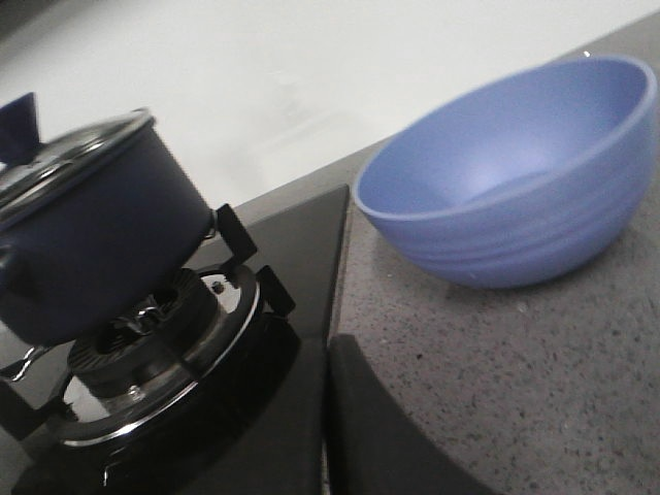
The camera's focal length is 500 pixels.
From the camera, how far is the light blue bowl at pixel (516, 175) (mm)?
322 millimeters
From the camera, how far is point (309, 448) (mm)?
71 millimeters
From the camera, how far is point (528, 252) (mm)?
209 millimeters
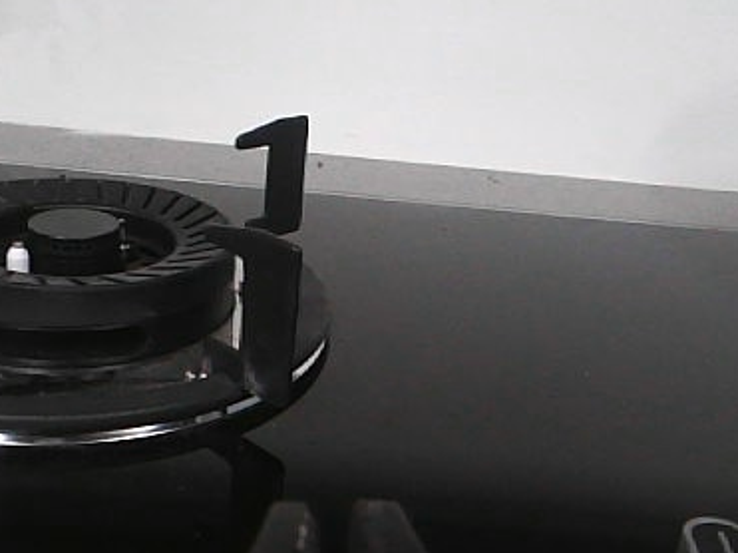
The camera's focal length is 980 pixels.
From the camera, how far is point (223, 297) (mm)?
327 millimeters
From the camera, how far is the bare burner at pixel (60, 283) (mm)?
286 millimeters
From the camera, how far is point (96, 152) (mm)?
552 millimeters
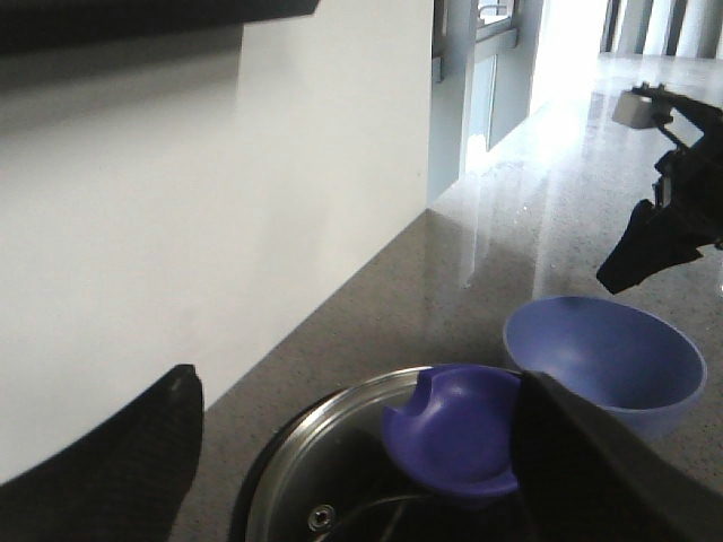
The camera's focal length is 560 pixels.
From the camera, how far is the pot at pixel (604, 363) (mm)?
498 millimeters
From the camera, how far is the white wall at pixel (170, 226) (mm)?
397 millimeters
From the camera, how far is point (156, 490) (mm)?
87 millimeters
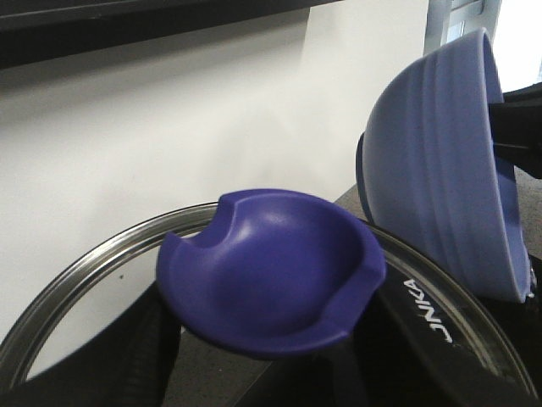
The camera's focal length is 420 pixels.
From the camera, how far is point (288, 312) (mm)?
101 millimeters
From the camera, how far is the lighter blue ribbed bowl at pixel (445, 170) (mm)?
196 millimeters
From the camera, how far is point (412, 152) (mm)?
206 millimeters
